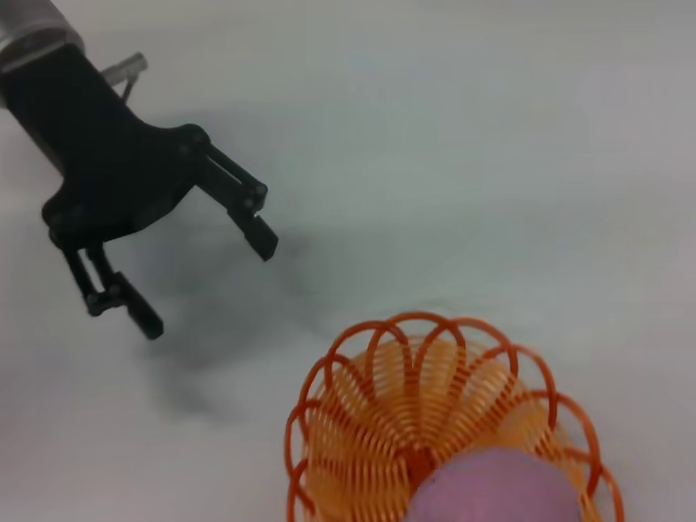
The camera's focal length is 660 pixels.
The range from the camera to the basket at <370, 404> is 31cm.
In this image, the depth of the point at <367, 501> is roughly 29cm.
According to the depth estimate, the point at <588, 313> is 35cm from the camera.
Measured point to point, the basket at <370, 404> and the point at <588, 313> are 13cm apart.
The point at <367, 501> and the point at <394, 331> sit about 8cm from each other.
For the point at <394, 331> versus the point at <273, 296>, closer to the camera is the point at <394, 331>.
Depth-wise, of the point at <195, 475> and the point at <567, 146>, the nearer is the point at <195, 475>.
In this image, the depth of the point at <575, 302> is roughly 36cm.
